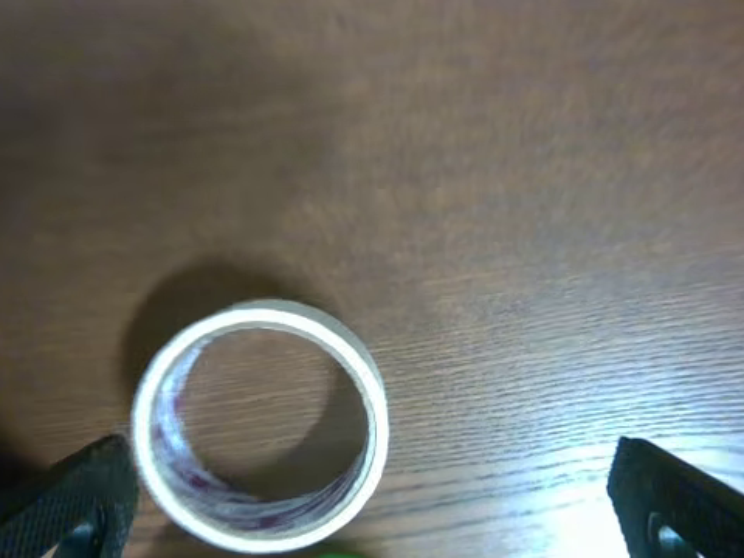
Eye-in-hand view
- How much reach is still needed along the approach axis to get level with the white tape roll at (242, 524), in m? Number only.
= 0.060
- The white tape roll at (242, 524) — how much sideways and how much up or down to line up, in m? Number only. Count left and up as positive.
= (+0.051, -0.091)
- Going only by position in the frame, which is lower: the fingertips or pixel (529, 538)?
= pixel (529, 538)
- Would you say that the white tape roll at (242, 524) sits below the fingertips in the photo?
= yes
